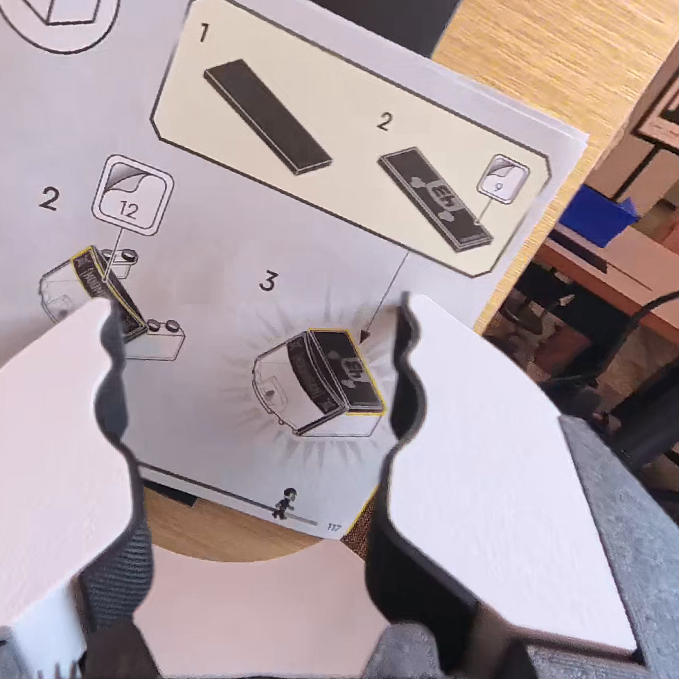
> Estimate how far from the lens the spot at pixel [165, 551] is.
~31.3cm
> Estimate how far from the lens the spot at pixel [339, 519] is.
~15.8cm
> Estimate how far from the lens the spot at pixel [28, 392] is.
~8.8cm
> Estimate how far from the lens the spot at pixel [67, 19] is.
~10.3cm
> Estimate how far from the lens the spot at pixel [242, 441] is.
~14.4cm
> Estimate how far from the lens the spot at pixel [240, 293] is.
~13.0cm
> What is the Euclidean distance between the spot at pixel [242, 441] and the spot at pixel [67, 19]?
~10.3cm
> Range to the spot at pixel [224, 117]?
~11.6cm
